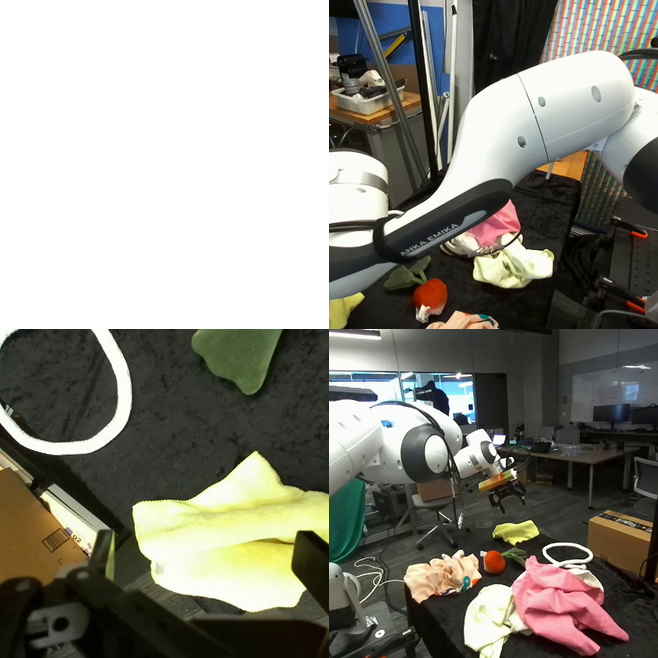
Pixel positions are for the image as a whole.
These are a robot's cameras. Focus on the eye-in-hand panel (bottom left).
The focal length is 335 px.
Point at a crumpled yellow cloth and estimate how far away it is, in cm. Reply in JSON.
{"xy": [250, 525], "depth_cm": 25.7}
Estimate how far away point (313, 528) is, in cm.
25.0
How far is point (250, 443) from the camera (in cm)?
30.1
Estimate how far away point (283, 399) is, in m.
0.279
